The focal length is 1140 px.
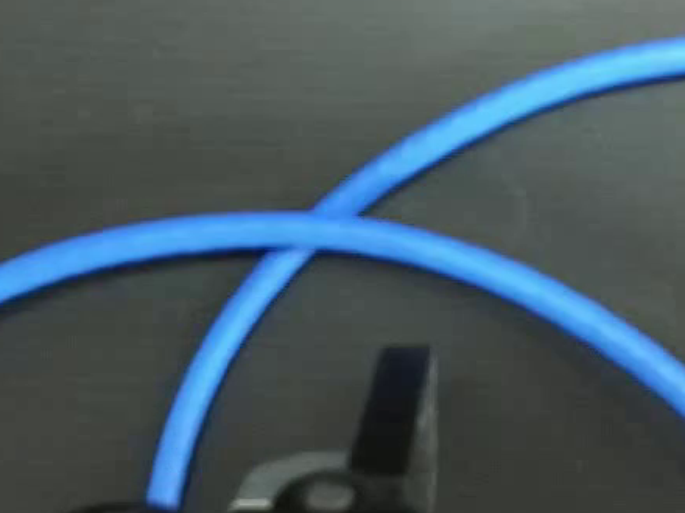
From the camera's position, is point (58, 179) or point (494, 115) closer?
point (494, 115)

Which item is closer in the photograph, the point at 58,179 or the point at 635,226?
the point at 635,226

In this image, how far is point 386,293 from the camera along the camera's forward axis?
0.19m

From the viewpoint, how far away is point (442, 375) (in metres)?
0.19

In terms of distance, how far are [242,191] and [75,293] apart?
0.03m

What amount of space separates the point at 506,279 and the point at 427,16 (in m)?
0.04

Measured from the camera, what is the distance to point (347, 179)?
19.1cm

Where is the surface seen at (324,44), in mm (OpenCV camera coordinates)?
(-2, -35, 189)

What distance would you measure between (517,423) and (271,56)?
73 mm

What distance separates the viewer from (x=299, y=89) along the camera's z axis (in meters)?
0.19

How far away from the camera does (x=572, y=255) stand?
18.4cm

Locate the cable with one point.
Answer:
(589, 314)

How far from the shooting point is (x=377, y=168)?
186 mm

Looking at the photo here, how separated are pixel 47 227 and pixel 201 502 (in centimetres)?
5.4

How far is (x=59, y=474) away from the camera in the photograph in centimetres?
20.9

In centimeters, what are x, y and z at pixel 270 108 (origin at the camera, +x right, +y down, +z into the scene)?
(-1.1, -2.4, 19.3)

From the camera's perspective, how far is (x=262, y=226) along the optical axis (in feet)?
0.62
